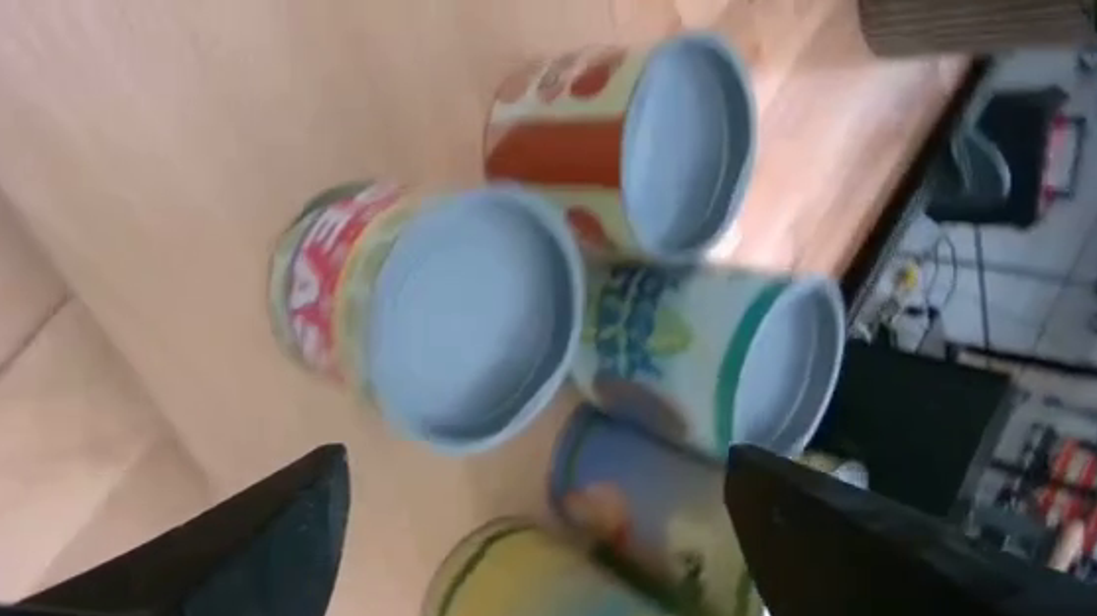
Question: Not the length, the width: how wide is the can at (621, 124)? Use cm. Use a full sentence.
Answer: To grasp the can at (621, 124), the gripper must open about 5.7 cm.

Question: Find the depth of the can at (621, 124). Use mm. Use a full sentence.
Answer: The can at (621, 124) has a depth from the camera of 167 mm.

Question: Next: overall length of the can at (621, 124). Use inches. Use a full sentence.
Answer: The true length of the can at (621, 124), not its pixel size, is 3.3 in.

